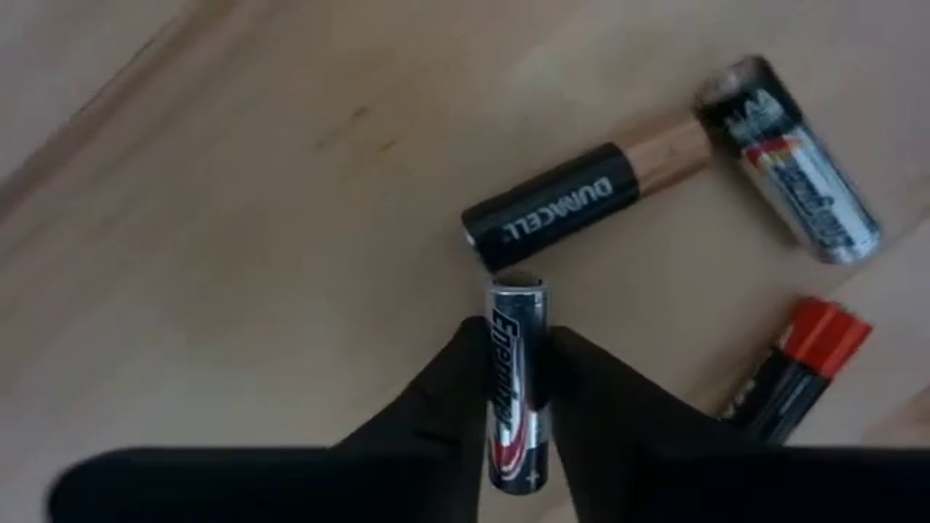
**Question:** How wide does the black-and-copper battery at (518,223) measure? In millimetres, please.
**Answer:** 12 mm.

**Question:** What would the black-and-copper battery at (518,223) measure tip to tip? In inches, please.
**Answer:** 1.8 in.

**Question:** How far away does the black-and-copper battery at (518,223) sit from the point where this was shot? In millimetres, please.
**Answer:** 84 mm.

